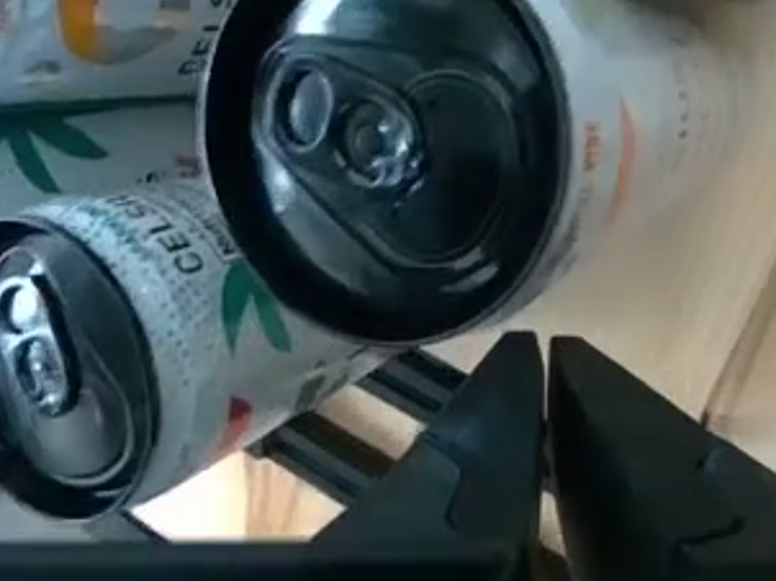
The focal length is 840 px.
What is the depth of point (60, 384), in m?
0.138
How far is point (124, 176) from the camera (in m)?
0.191
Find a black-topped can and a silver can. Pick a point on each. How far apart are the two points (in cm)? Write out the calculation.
Black-topped can: pixel (468, 111), depth ≈ 11.5 cm
Silver can: pixel (127, 353), depth ≈ 13.3 cm
Offset across the image ≈ 6.5 cm
Depth offset = 13.3 - 11.5 = 1.8 cm
Distance = √(offset across the image² + depth offset²) = √(6.5² + 1.8²) = 6.7 cm
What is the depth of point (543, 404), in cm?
8.4
